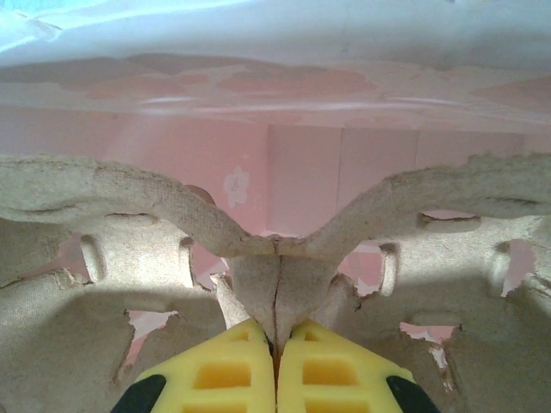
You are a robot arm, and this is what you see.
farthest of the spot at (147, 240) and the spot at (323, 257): The spot at (147, 240)
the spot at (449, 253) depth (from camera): 98 mm
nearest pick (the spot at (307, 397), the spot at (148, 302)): The spot at (307, 397)
